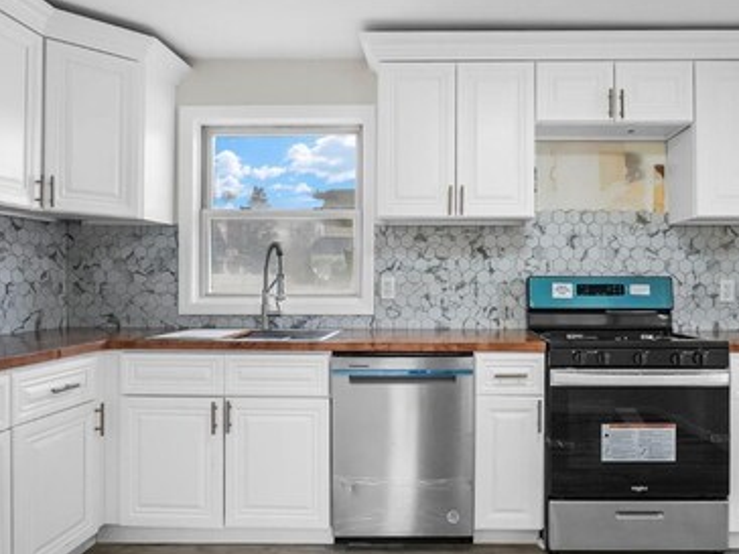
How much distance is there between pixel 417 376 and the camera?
2.87 m

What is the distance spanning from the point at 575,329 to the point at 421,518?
125cm

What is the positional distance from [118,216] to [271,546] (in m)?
1.70

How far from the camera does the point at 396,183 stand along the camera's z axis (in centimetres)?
324

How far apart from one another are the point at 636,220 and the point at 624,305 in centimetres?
49

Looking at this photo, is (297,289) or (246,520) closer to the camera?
(246,520)

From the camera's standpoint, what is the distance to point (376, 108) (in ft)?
11.4

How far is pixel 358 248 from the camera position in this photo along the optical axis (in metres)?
3.66

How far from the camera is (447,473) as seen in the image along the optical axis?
2.85m

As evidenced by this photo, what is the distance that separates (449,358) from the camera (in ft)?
9.36

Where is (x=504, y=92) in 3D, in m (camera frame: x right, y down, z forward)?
(0.66, -0.89, 3.16)

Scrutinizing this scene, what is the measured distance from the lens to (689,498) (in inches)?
105

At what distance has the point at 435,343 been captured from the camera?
2864 mm

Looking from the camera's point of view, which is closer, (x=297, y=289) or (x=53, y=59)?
(x=53, y=59)

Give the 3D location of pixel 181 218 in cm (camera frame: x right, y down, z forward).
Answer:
(-100, -31, 370)

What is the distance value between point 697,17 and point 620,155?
2.56 feet

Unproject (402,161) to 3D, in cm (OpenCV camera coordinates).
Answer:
(18, -56, 323)

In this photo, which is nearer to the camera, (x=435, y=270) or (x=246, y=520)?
(x=246, y=520)

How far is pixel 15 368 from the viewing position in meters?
2.43

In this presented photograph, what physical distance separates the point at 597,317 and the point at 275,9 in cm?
215

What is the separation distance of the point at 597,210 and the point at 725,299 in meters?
0.84
